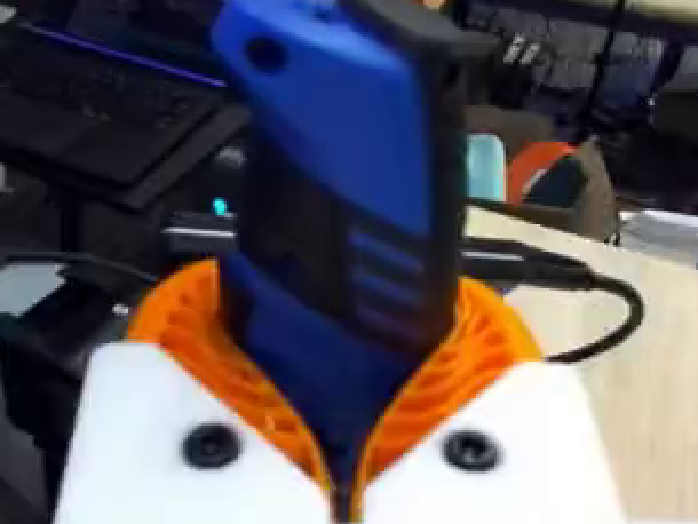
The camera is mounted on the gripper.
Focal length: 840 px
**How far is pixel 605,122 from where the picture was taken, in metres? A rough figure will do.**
2.6 m

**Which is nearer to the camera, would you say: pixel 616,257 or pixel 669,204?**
Pixel 616,257

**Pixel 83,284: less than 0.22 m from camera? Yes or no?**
No

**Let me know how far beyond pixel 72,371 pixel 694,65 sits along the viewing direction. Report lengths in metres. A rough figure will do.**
2.7 m

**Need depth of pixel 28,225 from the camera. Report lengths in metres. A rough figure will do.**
2.0 m

